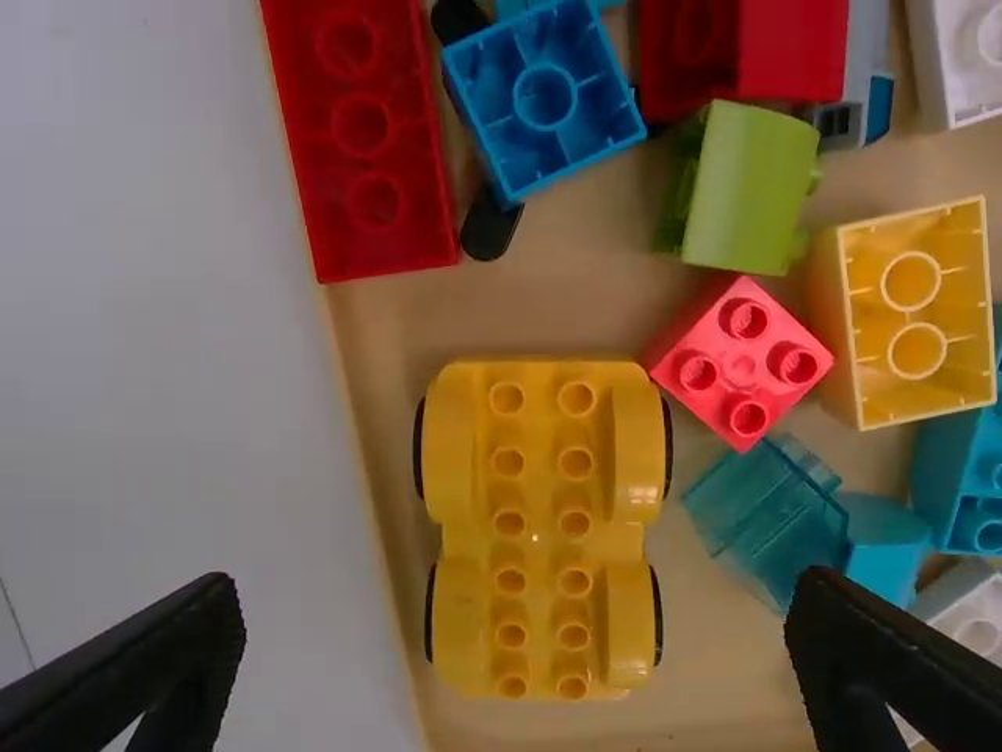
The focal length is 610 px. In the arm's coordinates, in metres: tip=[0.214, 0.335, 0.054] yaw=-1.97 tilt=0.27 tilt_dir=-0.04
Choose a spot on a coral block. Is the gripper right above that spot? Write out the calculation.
Coral block: pixel (739, 362)
Going straight down, the gripper lands at: (538, 479)
Error right in the picture ~ 0.048 m
Error up in the picture ~ 0.028 m
Picture right, in the arm's axes = (cos(yaw), sin(yaw)) = (cos(-1.97), sin(-1.97)) = (-0.389, -0.921)
Picture up, in the arm's axes = (-sin(yaw), cos(yaw)) = (0.921, -0.389)
Move = error right * picture right + error up * picture up = 0.048 * (-0.389, -0.921) + 0.028 * (0.921, -0.389) = (0.007, -0.055) m
Target = tip + move = (0.214, 0.335) + (0.007, -0.055) = (0.221, 0.280) m
Distance to move = sqrt(0.007**2 + (-0.055)**2) = 0.055 m
Lined up (within 0.02 m)? 0.055 >= 0.02, so no
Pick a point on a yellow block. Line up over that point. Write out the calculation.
Yellow block: pixel (857, 339)
Going straight down, the gripper lands at: (538, 479)
Error right in the picture ~ 0.077 m
Error up in the picture ~ 0.033 m
Picture right, in the arm's axes = (cos(yaw), sin(yaw)) = (cos(-1.97), sin(-1.97)) = (-0.389, -0.921)
Picture up, in the arm's axes = (-sin(yaw), cos(yaw)) = (0.921, -0.389)
Move = error right * picture right + error up * picture up = 0.077 * (-0.389, -0.921) + 0.033 * (0.921, -0.389) = (0.000, -0.084) m
Target = tip + move = (0.214, 0.335) + (0.000, -0.084) = (0.214, 0.251) m
Distance to move = sqrt(0.000**2 + (-0.084)**2) = 0.084 m
Lined up already (within 0.02 m)? 0.084 >= 0.02, so no
